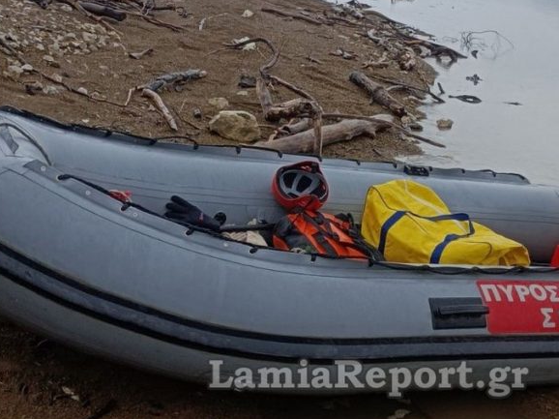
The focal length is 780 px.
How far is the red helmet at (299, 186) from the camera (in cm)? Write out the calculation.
Endpoints: (270, 187), (329, 187)
True size ≈ 28.2 cm
Size in the image = 329 − 270 = 59 px
Distance from the camera = focal length × true size ÷ size in the image = 780 × 28.2 ÷ 59 = 372.8 cm
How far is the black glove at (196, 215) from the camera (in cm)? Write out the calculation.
Endpoints: (165, 203), (222, 226)
True size ≈ 25.9 cm
Size in the image = √((222 − 165)² + (226 − 203)²) = 61 px
Distance from the camera = focal length × true size ÷ size in the image = 780 × 25.9 ÷ 61 = 331.2 cm
